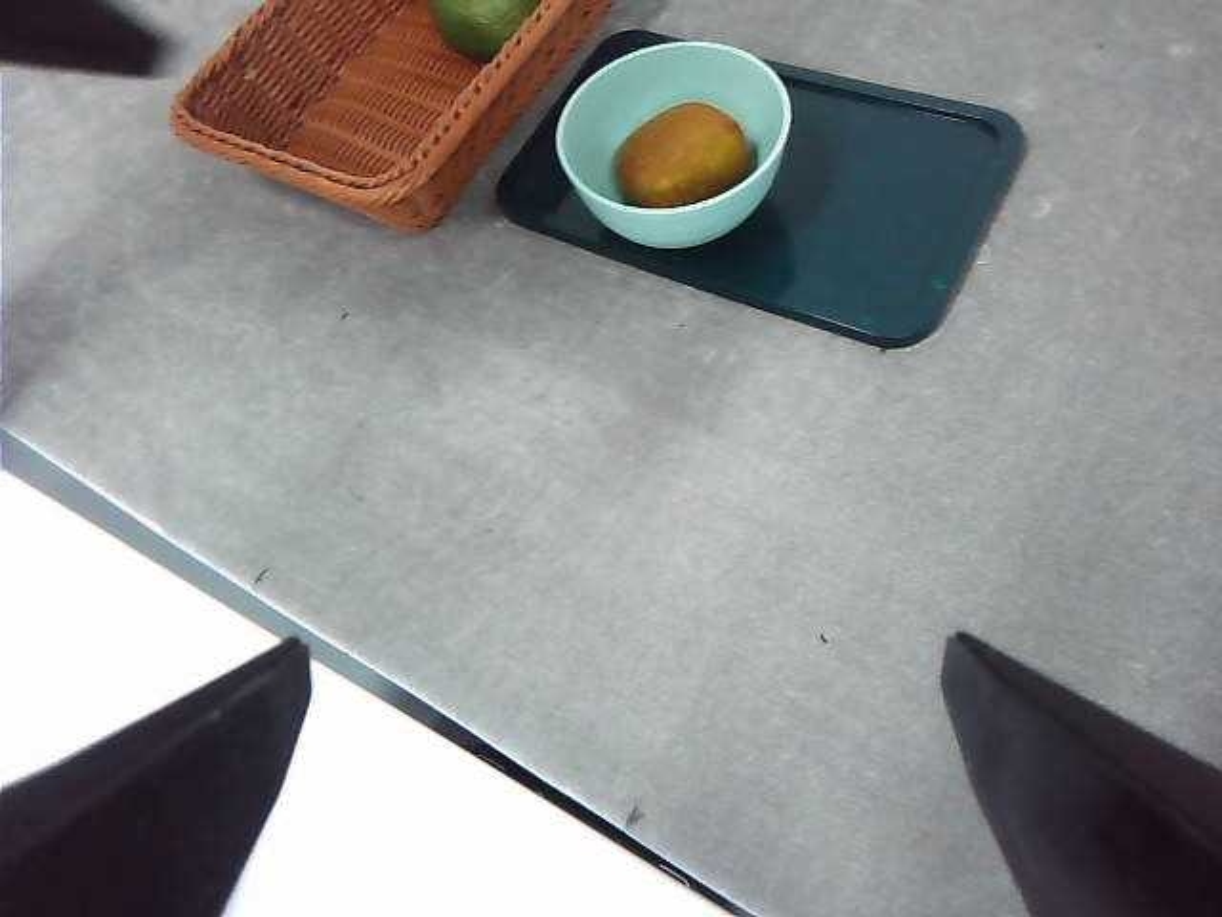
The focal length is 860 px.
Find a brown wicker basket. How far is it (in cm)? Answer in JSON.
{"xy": [365, 96], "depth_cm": 57.0}
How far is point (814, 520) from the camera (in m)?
0.395
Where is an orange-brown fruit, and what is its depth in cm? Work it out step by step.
Pixel: (684, 153)
Edge pixels: (622, 186), (740, 127)
Size in pixels = sqrt((740 - 622)**2 + (186 - 127)**2) = 132 px
Actual size ~ 6.8 cm
Distance from the camera = focal length * actual size / size in pixels = 860 * 6.8 / 132 = 44.3 cm
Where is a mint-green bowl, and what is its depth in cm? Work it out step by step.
Pixel: (650, 86)
Edge pixels: (585, 203), (779, 74)
Size in pixels = sqrt((779 - 585)**2 + (203 - 74)**2) = 233 px
Actual size ~ 12.2 cm
Distance from the camera = focal length * actual size / size in pixels = 860 * 12.2 / 233 = 45.0 cm
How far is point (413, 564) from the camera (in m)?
0.420
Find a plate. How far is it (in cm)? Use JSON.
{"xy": [888, 213], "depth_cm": 46.2}
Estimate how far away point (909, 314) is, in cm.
43.0
